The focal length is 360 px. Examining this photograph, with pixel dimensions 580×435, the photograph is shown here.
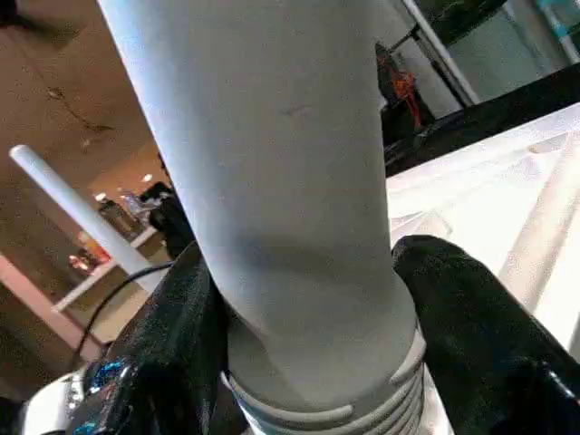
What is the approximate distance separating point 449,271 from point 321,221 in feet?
0.119

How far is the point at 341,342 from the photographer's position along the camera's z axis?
0.255 ft

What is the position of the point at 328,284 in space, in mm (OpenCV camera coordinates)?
(8, 13, 71)

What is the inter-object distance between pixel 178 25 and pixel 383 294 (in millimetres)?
64

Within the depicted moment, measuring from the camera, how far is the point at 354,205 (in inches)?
2.58

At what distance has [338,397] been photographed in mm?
78

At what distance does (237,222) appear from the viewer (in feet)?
0.213

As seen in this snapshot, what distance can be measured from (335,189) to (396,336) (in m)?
0.041

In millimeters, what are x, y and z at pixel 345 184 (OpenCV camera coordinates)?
(10, -6, 63)

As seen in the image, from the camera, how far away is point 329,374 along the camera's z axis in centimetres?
7.9

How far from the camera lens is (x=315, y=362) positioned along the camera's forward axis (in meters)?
0.079

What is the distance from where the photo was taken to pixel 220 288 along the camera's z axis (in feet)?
0.256

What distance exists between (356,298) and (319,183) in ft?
0.091

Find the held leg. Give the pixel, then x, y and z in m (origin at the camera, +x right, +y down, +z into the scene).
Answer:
(271, 182), at (-0.003, -0.006, 0.060)

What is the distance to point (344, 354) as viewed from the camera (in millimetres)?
78

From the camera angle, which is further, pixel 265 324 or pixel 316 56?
pixel 265 324

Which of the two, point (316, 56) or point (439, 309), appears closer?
point (316, 56)
